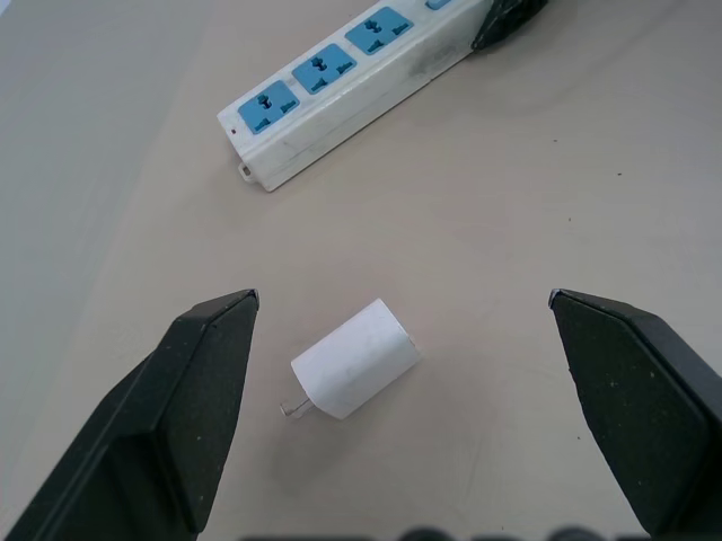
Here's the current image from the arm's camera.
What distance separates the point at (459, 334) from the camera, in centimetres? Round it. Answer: 19 centimetres, roughly.
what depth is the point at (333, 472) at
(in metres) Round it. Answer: Depth: 0.18 metres.
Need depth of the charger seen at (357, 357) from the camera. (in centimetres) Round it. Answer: Looks like 17 centimetres.
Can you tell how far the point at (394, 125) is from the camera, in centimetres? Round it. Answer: I'd estimate 26 centimetres.
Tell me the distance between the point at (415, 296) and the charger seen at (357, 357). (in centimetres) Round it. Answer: It comes to 5 centimetres.
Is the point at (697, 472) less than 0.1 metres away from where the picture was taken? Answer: Yes.
